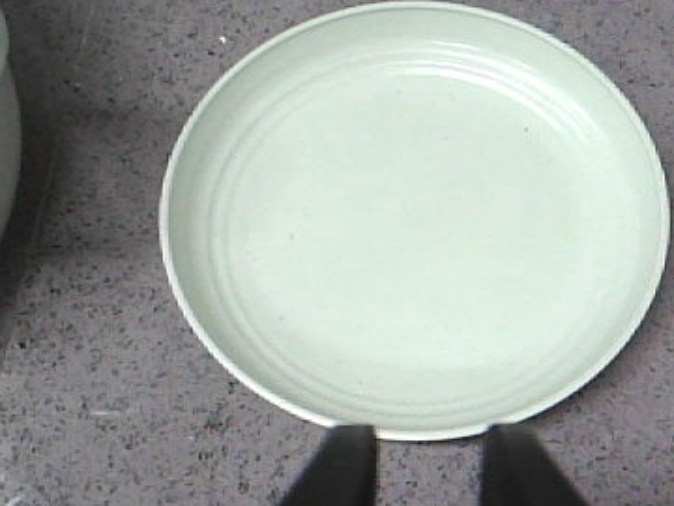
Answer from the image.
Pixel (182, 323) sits 14.7 inches from the camera.
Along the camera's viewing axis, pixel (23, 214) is 15.9 inches out.
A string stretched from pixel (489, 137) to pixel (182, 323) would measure 5.8 inches.
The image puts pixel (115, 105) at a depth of 16.8 inches.
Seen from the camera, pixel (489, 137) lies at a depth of 15.4 inches.
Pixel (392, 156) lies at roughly 15.4 inches from the camera.
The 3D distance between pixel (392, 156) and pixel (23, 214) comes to 6.1 inches.
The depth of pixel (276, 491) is 13.3 inches.
